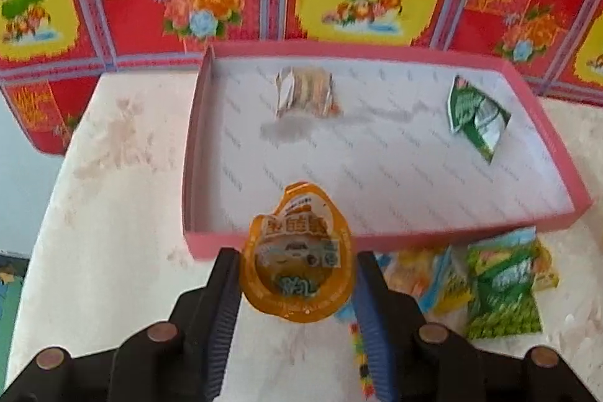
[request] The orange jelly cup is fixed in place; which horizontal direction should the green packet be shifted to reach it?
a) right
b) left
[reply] b
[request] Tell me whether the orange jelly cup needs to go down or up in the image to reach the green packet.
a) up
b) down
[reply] a
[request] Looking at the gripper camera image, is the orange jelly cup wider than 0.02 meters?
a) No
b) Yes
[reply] b
